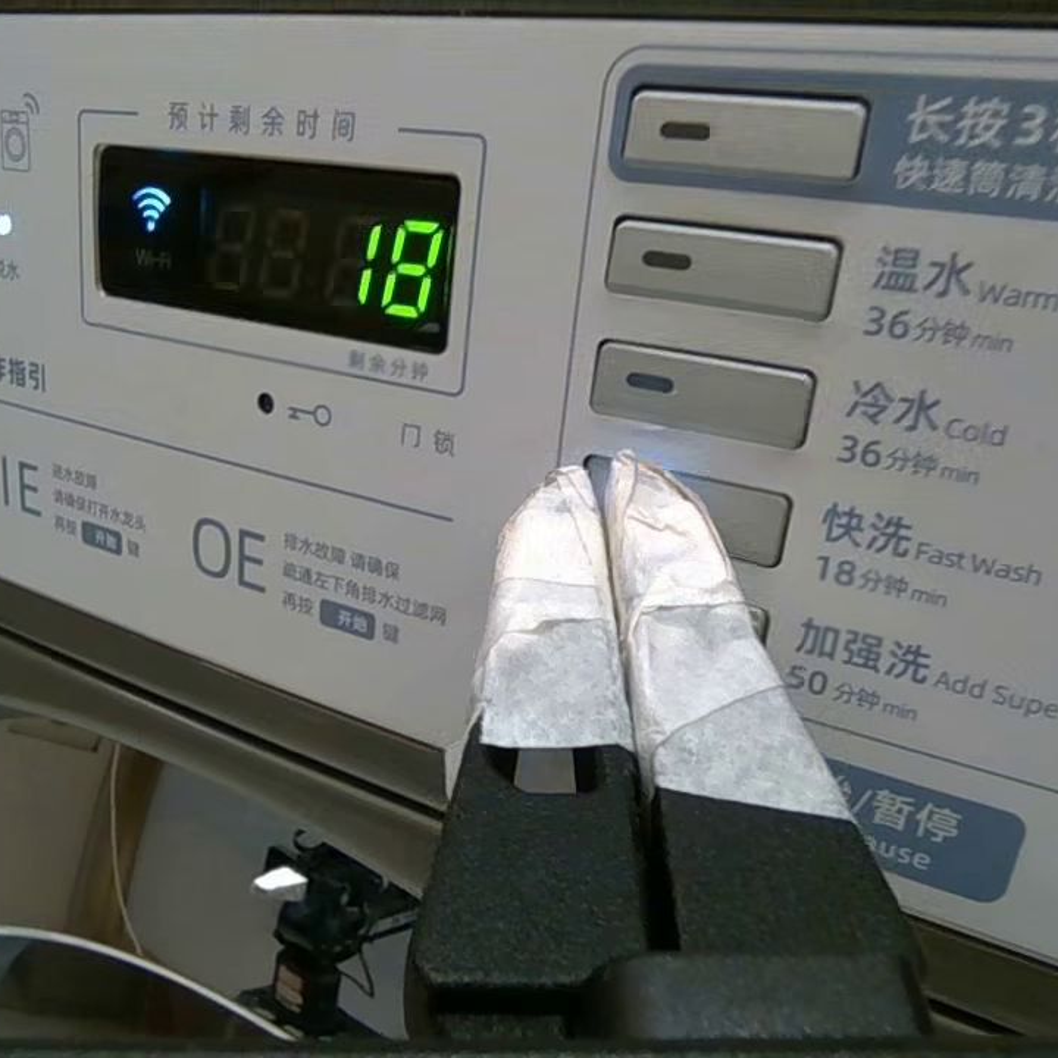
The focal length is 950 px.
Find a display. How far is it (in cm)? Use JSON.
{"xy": [279, 247], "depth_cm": 16.6}
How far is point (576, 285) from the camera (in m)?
0.148
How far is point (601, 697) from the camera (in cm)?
9.3
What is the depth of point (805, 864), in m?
0.077
